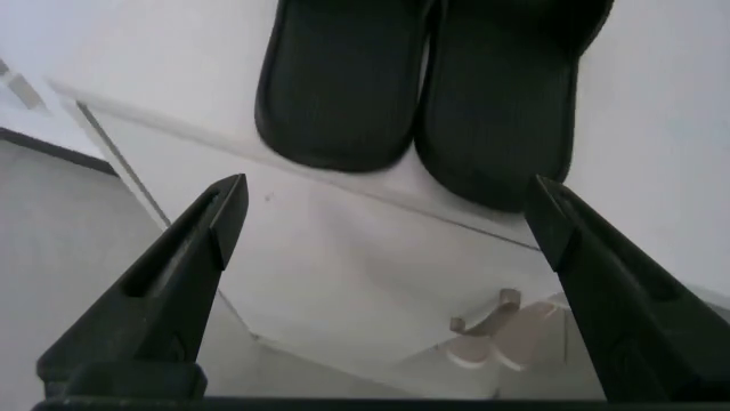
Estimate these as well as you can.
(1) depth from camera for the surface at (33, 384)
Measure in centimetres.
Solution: About 74.6 centimetres.
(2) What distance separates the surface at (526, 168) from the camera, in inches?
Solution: About 8.2 inches.
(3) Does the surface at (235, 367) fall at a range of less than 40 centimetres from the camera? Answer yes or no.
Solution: No.
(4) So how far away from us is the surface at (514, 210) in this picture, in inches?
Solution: About 8.1 inches.
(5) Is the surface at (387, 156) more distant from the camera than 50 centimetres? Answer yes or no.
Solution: No.
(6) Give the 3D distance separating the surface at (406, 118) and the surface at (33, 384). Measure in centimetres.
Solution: About 95.8 centimetres.
